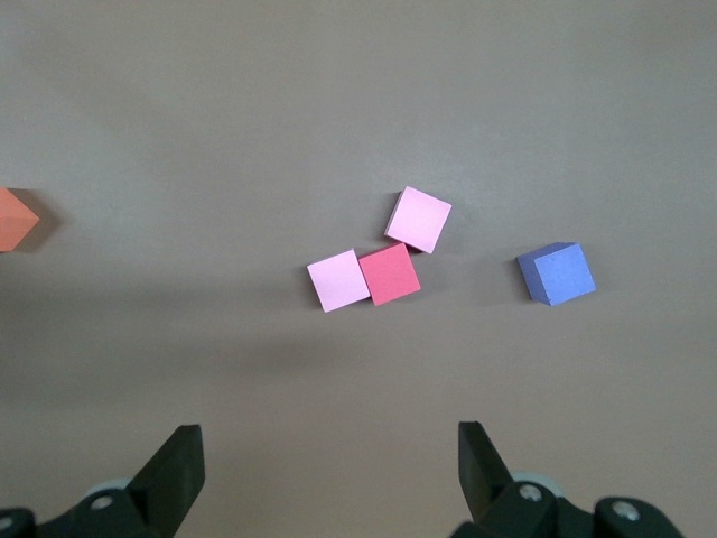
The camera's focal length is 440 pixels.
Input: Compared with the jaws, is the red block near (389, 274) on the left or the right?
Output: right
Input: Operator question: how far should I jog the arm left/right and up/down to center on the purple block near (557, 274) (cm)? Digits only. Positive means right and down.
Output: (24.9, -1.5)
Input: Along the line the hand is pointing, how far ahead of the fingertips does the red block near (389, 274) lie (cm)? Digits only.
Output: 35.8
Input: Is it an upward or downward move in the gripper's image to point at the red block near (389, 274)?
Output: up
